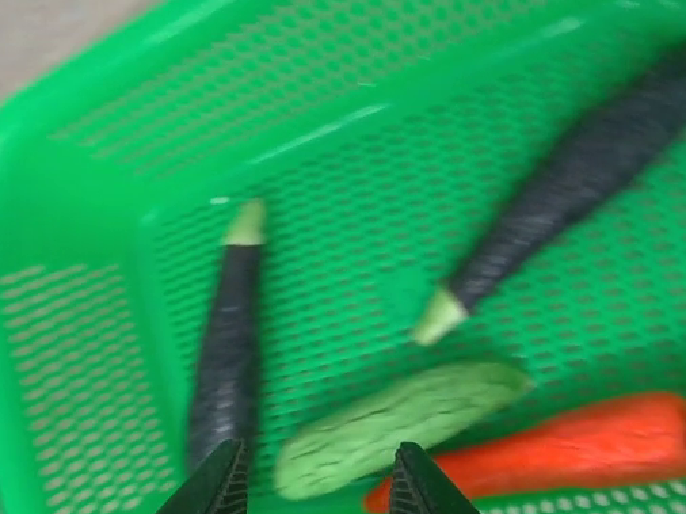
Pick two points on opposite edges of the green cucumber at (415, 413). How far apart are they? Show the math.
Physical size ~ 12.8 cm
Edges: (272, 480), (516, 367)
Apparent size = sqrt((516 - 272)**2 + (480 - 367)**2) = 269 px
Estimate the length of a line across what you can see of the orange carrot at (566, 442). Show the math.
Physical size ~ 2.9 cm
Edges: (561, 413), (574, 486)
Apparent size = sqrt((574 - 561)**2 + (486 - 413)**2) = 74 px
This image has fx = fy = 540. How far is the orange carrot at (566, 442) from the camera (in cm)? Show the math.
Depth = focal length * physical size / apparent size = 540 * 2.9 / 74 = 21.2 cm
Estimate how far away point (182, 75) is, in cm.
22.9
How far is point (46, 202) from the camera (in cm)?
26.9
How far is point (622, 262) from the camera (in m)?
0.23
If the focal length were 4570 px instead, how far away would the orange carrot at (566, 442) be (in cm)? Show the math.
Depth = focal length * physical size / apparent size = 4570 * 2.9 / 74 = 179.1 cm
